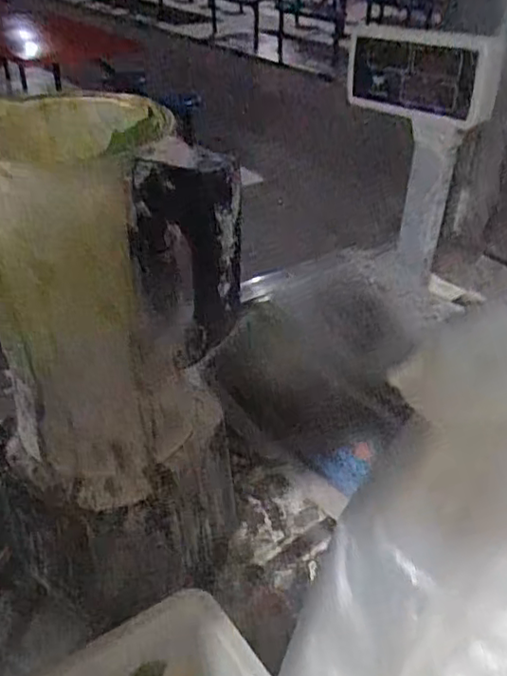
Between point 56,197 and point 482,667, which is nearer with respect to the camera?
point 482,667

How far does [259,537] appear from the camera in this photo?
0.66 metres

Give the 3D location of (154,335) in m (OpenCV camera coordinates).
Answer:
(-0.072, -0.002, 0.450)

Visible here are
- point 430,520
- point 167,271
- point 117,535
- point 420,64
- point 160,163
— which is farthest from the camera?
point 420,64

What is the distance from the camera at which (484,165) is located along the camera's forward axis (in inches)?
41.22

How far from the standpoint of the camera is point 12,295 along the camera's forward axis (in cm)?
42.8

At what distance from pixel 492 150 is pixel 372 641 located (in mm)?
933

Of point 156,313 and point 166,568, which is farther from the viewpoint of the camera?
point 166,568

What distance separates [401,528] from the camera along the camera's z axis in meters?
0.25

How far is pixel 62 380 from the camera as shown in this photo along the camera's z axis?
0.46 metres

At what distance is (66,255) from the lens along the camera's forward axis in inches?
15.85

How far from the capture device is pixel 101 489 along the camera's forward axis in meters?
0.48

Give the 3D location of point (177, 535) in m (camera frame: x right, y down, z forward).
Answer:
(-0.066, 0.172, 0.525)

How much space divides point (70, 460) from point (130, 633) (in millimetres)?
144

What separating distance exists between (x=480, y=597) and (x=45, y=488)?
363mm

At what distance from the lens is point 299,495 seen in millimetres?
700

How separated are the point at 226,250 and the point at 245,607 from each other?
0.39 meters

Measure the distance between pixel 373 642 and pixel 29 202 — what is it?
30.6 centimetres

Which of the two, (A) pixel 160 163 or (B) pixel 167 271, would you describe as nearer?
(A) pixel 160 163

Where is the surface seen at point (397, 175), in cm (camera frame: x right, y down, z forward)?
(20.3, -22.7, 89.4)

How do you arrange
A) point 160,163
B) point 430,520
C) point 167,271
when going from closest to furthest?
point 430,520 < point 160,163 < point 167,271

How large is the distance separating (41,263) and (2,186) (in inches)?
2.32

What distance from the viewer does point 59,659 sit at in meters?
0.45
